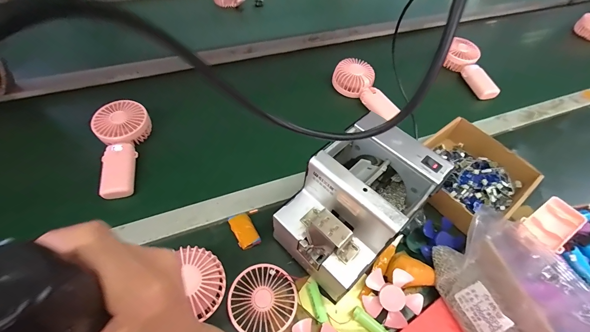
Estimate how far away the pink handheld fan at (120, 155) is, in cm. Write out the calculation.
Opposite edges: (115, 100), (128, 197)
True span ≈ 16.8 cm
Span in the image = √((128 - 115)² + (197 - 100)²) = 98 px
Focal length ≈ 280 px
Distance = focal length · true span / span in the image = 280 · 16.8 / 98 = 48.0 cm
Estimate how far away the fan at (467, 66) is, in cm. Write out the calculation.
Opposite edges: (450, 46), (500, 92)
True span ≈ 16.0 cm
Span in the image = √((500 - 450)² + (92 - 46)²) = 68 px
Distance = focal length · true span / span in the image = 280 · 16.0 / 68 = 65.9 cm
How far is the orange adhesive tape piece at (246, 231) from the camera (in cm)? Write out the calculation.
Opposite edges: (236, 215), (251, 247)
True span ≈ 5.4 cm
Span in the image = √((251 - 236)² + (247 - 215)²) = 35 px
Distance = focal length · true span / span in the image = 280 · 5.4 / 35 = 43.2 cm
